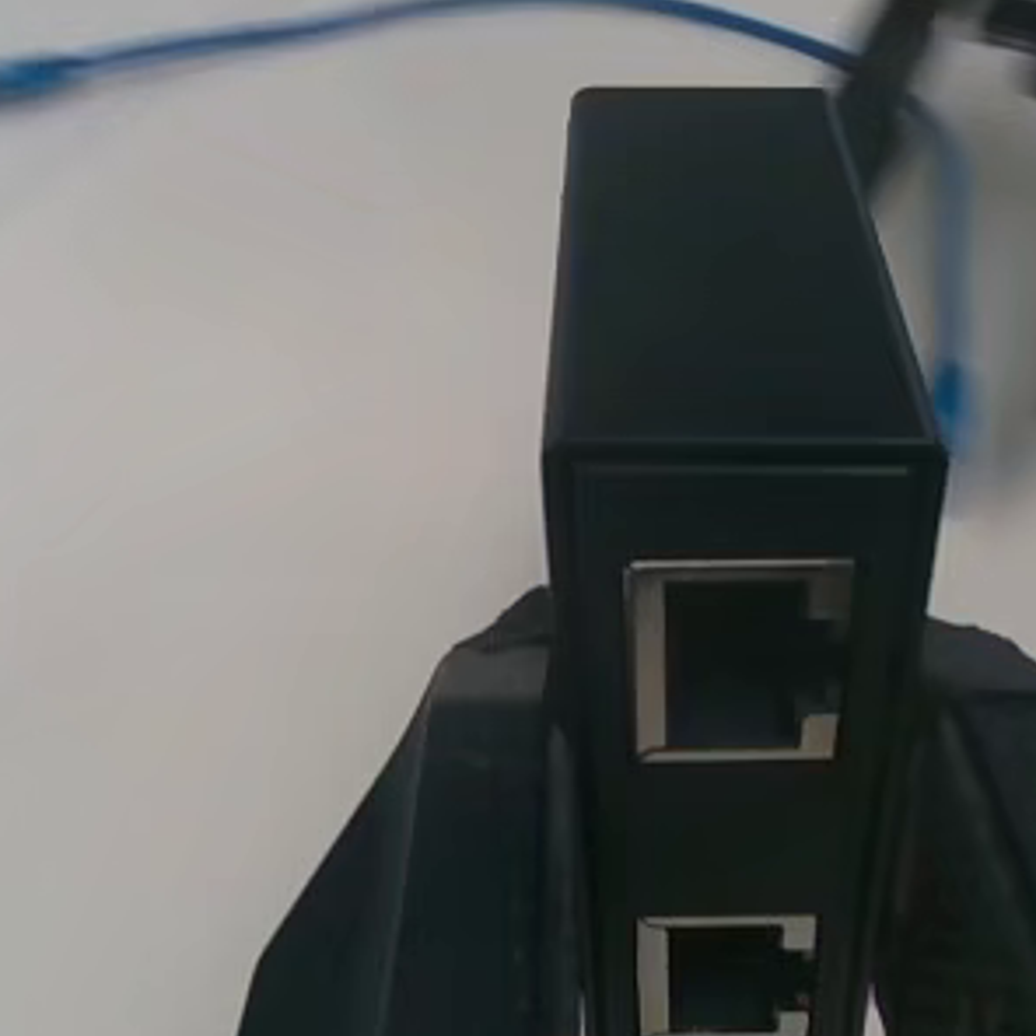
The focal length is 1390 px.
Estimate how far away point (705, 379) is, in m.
0.075
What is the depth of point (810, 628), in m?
0.075
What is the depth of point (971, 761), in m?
0.072
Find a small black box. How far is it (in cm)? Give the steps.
Location: (743, 442)
Edges: (554, 589), (925, 589)
Apparent size = 925 - 554 = 371 px
Physical size: about 2.0 cm
Distance = focal length * physical size / apparent size = 1390 * 2.0 / 371 = 7.5 cm
